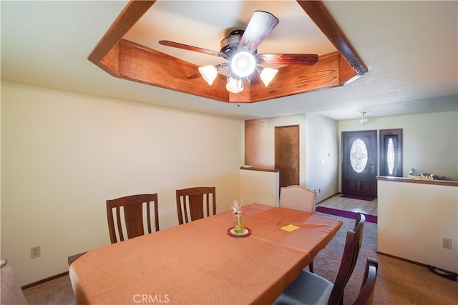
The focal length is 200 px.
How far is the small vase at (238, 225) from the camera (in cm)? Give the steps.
Edge pixels: (239, 216), (239, 234)
Real size ≈ 14.7 cm
Size in the image = 234 - 216 = 18 px
Distance from the camera = focal length · real size / size in the image = 200 · 14.7 / 18 = 163.3 cm
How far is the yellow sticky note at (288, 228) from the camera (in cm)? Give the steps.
Edge pixels: (280, 228), (299, 226)
Real size ≈ 16.3 cm
Size in the image = √((299 - 280)² + (228 - 226)²) = 19 px
Distance from the camera = focal length · real size / size in the image = 200 · 16.3 / 19 = 171.6 cm
